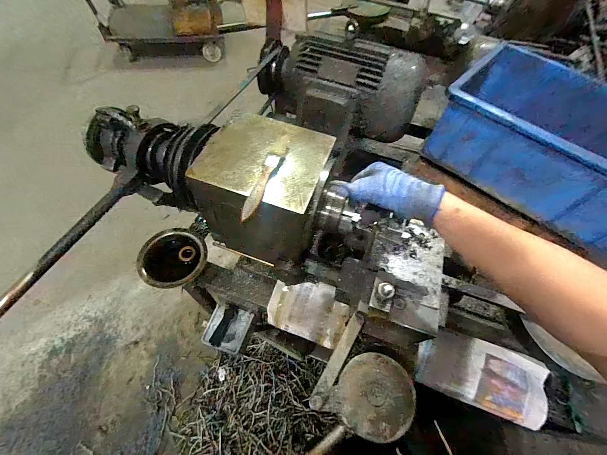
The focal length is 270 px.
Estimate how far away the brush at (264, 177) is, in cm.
35.9
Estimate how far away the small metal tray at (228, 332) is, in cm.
58.7
